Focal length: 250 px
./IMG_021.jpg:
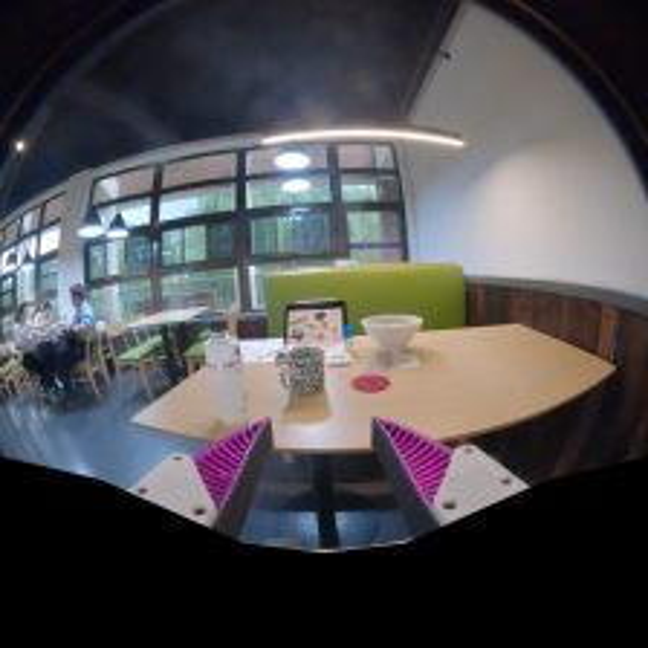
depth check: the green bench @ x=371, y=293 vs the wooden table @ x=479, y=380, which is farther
The green bench.
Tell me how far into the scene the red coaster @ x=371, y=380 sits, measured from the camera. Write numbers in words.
Fifty-nine centimetres.
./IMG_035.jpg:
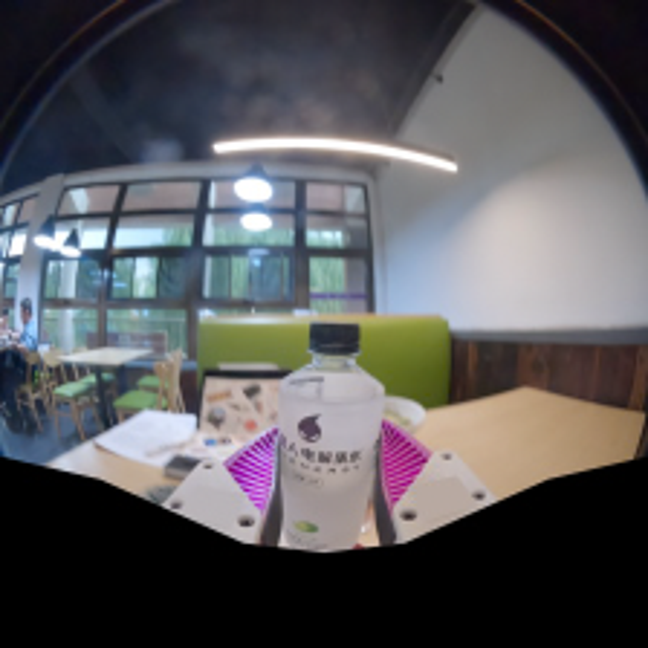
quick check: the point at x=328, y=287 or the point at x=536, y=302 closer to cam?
The point at x=536, y=302.
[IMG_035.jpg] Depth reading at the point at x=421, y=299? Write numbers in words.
Two hundred fifteen centimetres.
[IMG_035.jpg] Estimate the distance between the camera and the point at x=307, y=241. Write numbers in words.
Three hundred thirteen centimetres.
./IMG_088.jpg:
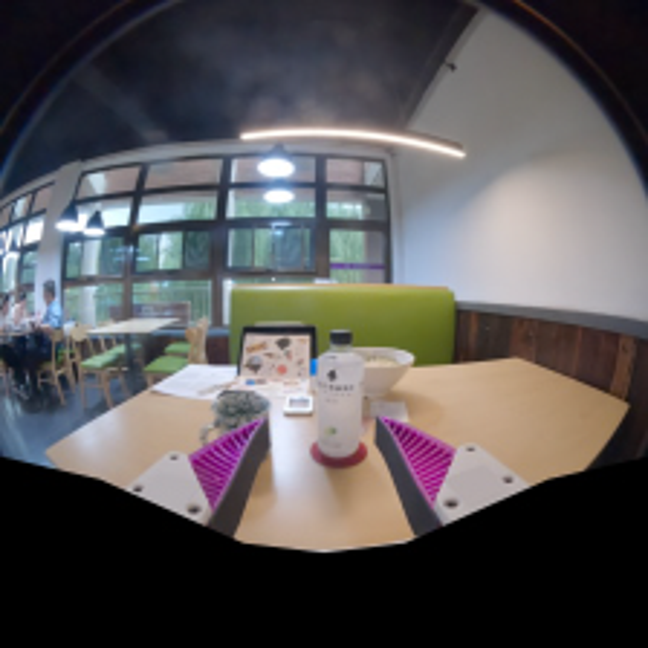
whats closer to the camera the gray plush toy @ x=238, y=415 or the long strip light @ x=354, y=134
The gray plush toy.
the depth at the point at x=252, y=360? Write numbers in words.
Seventy-seven centimetres.
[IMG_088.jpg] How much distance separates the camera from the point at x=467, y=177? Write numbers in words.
One hundred forty-three centimetres.
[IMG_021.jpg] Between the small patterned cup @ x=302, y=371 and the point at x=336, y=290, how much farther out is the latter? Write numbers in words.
One hundred three centimetres.
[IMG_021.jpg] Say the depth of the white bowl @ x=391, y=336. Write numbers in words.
Seventy-four centimetres.
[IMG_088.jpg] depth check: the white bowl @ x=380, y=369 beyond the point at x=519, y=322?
No.
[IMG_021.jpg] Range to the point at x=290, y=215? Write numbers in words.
Three hundred twenty-two centimetres.
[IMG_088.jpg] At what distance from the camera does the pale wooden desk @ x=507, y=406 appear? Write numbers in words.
Forty-six centimetres.
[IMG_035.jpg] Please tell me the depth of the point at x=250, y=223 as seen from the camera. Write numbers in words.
Two hundred thirty-two centimetres.
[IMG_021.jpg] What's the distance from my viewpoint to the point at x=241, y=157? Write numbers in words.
Two hundred eighty-eight centimetres.
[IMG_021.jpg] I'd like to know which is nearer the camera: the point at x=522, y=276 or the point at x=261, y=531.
The point at x=261, y=531.
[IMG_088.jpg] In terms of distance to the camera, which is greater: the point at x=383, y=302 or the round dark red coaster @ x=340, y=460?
The point at x=383, y=302.
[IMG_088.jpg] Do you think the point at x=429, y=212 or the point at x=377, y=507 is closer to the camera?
The point at x=377, y=507.
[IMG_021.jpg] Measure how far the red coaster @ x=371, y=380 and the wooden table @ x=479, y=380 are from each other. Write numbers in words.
Twenty-seven centimetres.
